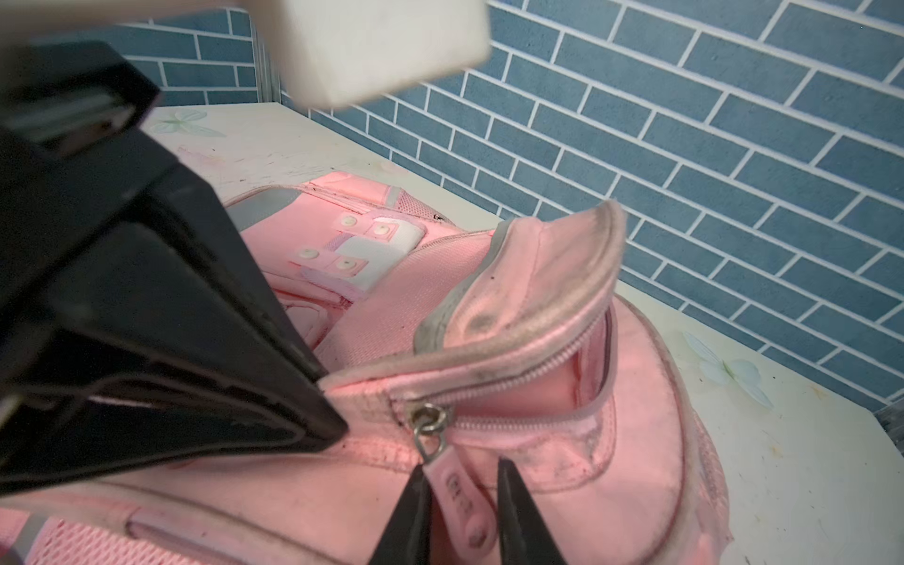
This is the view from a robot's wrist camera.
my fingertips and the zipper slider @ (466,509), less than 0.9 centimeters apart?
no
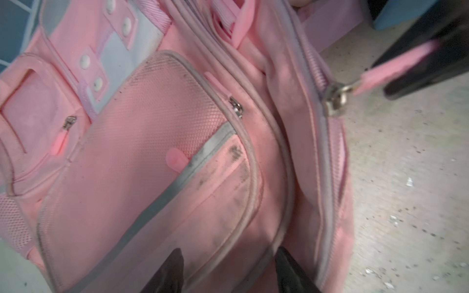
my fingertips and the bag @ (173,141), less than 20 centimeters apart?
yes
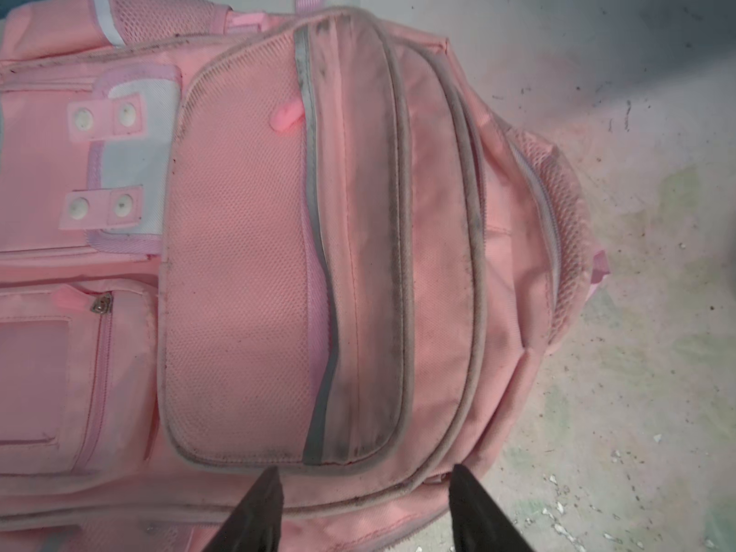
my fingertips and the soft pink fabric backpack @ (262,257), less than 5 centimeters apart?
no
